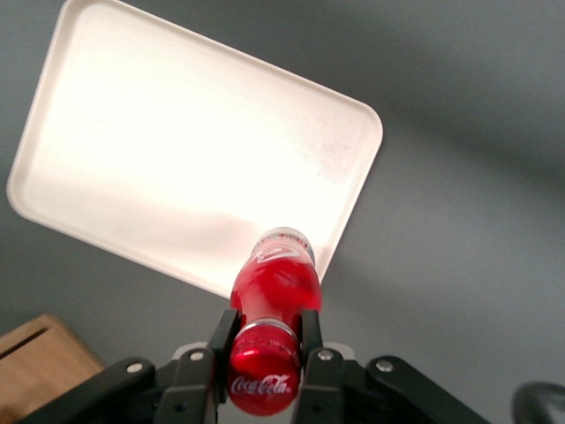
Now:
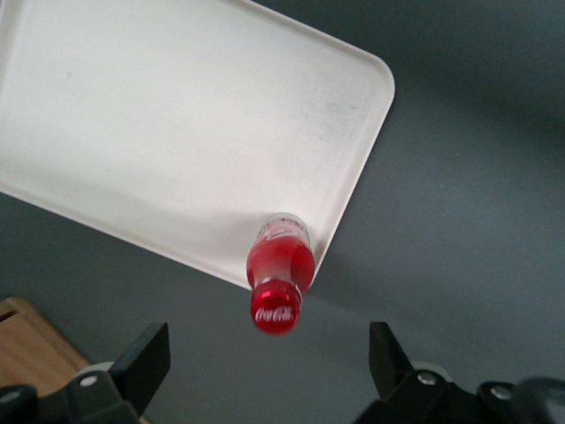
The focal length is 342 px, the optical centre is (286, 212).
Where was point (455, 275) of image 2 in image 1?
[441, 295]
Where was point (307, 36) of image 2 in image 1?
[306, 87]
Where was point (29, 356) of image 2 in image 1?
[60, 368]
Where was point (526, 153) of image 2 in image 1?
[501, 186]
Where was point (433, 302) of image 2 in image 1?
[422, 320]
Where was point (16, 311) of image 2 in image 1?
[47, 328]
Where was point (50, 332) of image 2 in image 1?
[77, 347]
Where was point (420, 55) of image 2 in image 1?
[405, 102]
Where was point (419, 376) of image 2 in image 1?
on the gripper
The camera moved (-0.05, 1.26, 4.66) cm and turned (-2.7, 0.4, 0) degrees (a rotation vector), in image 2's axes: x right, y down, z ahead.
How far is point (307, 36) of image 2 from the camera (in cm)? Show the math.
In image 1: (306, 87)
Lens distortion: small
Without the rotation = (306, 87) rotated by (2.7, -0.4, 0) degrees = (304, 68)
Shift in y = 68 − 36 = 32 px
Pixels from centre = 68 − 212 = -144 px
Depth = (focal length × move down − pixels from centre × move ahead) / shift = (342 × 1.26 − (-144) × 4.66) / 32 = (430.92 − (-671.04)) / 32 = 1101.96 / 32 = 34.4 cm
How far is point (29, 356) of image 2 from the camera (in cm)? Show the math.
In image 1: (60, 368)
Lens distortion: small
Without the rotation = (60, 368) rotated by (2.7, -0.4, 0) degrees = (61, 350)
Shift in x = 61 − 29 = 32 px
Pixels from centre = 61 − 286 = -225 px
Depth = (focal length × move right − pixels from centre × move ahead) / shift = (342 × (-0.05) − (-225) × 4.66) / 32 = (-17.1 − (-1048.5)) / 32 = 1031.4 / 32 = 32.2 cm
